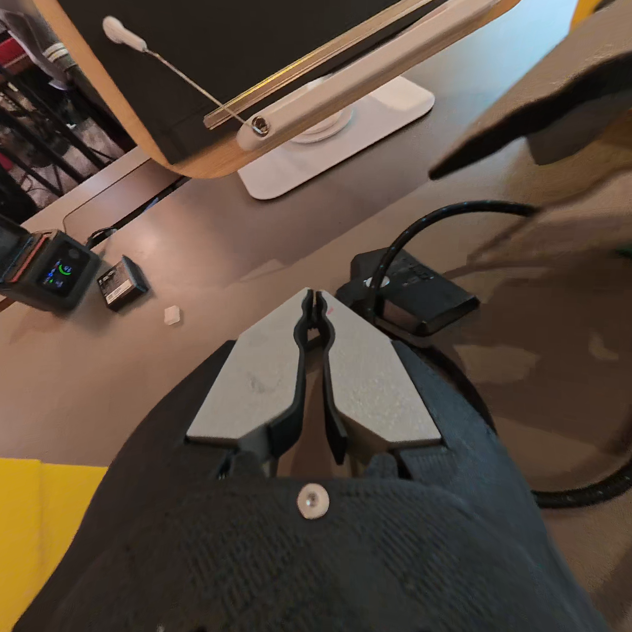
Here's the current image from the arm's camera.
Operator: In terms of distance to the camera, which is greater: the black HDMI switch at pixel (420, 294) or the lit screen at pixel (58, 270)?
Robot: the lit screen
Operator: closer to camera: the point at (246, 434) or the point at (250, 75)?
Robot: the point at (246, 434)
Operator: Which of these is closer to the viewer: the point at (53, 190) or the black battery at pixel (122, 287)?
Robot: the black battery at pixel (122, 287)
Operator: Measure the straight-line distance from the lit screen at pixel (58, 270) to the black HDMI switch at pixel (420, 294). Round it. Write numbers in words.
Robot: thirty-five centimetres
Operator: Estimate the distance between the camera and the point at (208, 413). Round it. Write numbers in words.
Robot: seven centimetres
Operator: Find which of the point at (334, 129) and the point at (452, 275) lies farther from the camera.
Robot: the point at (334, 129)
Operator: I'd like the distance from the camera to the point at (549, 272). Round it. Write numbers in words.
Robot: eighteen centimetres
